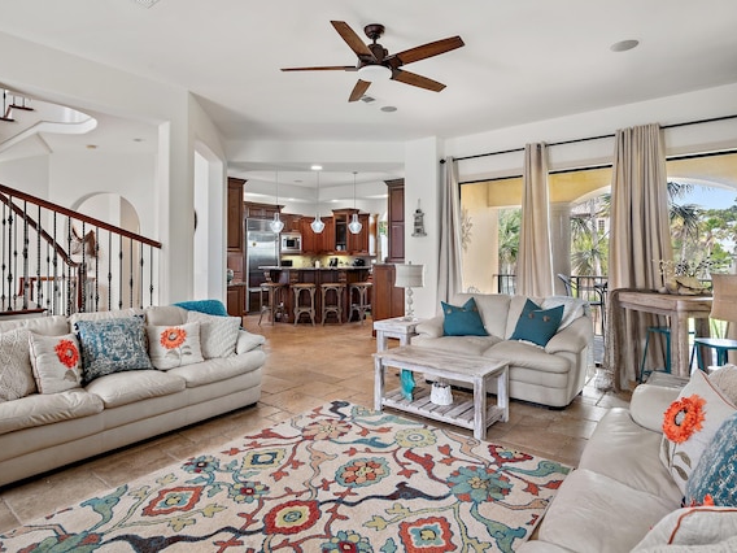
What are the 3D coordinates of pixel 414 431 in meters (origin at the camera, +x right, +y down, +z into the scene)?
(0.33, 1.12, 3.16)

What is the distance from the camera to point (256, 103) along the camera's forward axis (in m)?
4.88

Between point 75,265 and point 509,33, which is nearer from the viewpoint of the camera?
point 509,33

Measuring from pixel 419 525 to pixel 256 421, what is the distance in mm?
1720

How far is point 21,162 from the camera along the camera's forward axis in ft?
21.7

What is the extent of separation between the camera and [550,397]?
146 inches

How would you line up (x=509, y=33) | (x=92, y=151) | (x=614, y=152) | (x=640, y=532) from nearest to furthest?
(x=640, y=532) < (x=509, y=33) < (x=614, y=152) < (x=92, y=151)

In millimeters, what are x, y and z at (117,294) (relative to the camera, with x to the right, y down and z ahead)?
(-4709, 329, 8010)

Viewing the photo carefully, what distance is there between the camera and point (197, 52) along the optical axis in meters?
3.68

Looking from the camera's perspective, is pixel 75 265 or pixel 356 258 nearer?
pixel 75 265

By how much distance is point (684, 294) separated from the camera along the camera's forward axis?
13.0ft

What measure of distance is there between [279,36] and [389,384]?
3.31 m

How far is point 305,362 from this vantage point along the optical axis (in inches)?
209

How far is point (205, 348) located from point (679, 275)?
4383mm

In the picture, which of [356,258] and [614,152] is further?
[356,258]

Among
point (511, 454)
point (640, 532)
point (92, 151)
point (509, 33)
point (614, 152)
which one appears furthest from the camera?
point (92, 151)

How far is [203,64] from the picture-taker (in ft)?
12.8

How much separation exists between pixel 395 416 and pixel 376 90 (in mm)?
3230

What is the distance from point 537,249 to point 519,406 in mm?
2375

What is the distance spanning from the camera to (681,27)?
3.32 metres

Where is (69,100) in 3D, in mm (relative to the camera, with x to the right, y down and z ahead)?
(-2693, -1582, 3833)

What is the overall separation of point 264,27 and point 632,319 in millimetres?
4596

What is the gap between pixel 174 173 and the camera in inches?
177
